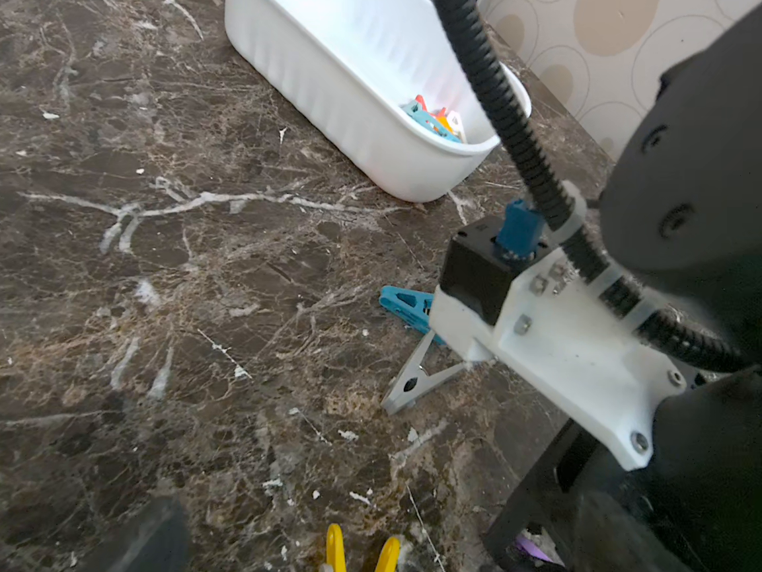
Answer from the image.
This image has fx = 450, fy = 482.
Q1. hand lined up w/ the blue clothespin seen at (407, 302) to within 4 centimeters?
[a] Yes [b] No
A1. [b] No

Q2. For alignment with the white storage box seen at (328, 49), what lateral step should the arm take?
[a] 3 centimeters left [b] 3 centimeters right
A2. [a] 3 centimeters left

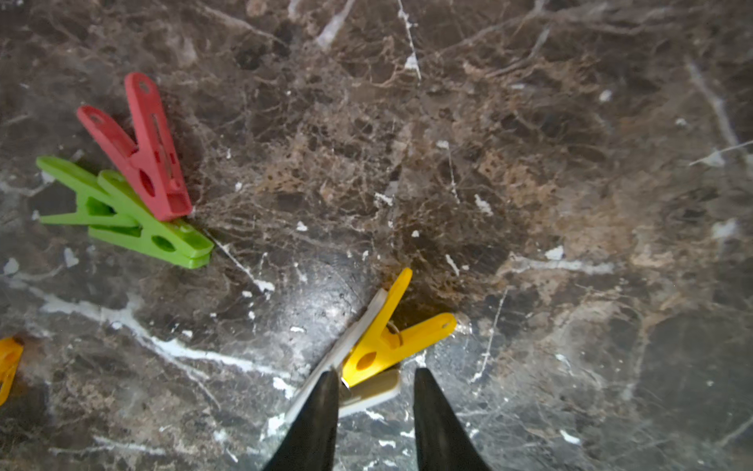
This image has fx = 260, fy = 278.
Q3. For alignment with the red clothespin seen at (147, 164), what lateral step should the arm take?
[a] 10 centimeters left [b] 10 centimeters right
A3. [a] 10 centimeters left

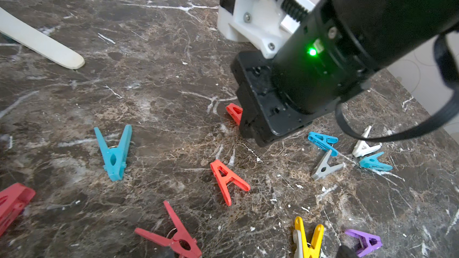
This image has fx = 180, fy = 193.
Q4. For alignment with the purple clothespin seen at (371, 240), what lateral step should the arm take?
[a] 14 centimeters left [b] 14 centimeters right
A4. [b] 14 centimeters right

